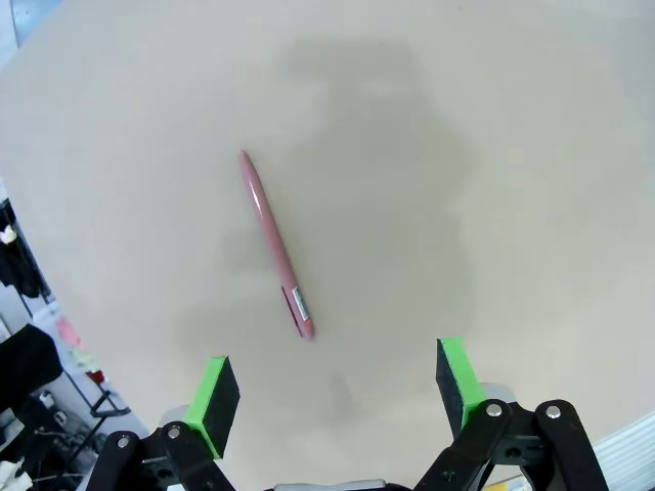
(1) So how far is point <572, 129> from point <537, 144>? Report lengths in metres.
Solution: 0.030 metres
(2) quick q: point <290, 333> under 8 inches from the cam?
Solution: no
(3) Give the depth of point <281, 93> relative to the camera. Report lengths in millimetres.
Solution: 215 millimetres
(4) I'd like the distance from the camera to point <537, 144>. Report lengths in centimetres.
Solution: 20.9 centimetres
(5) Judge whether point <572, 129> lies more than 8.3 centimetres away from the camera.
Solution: yes
